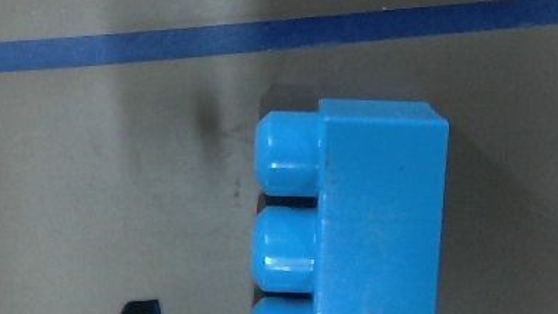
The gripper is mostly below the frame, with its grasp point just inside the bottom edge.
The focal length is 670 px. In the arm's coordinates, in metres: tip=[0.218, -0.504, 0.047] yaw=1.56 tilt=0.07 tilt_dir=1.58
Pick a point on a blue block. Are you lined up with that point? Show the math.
Blue block: at (350, 258)
Where the gripper would land: (352, 254)
Gap right in the image ≈ 0.000 m
Gap up in the image ≈ -0.001 m
Image right, in the arm's axes = (cos(yaw), sin(yaw)) = (cos(1.56), sin(1.56)) = (0.011, 1.000)
Image up, in the arm's axes = (-sin(yaw), cos(yaw)) = (-1.000, 0.011)
Move = gap right * image right + gap up * image up = 0.000 * (0.011, 1.000) + (-0.001) * (-1.000, 0.011) = (0.001, 0.000) m
Goal = tip + move = (0.218, -0.504) + (0.001, 0.000) = (0.219, -0.504) m
Distance to move = sqrt(0.001^2 + 0.000^2) = 0.001 m
Lined up (within 0.02 m)? 0.001 < 0.02, so yes
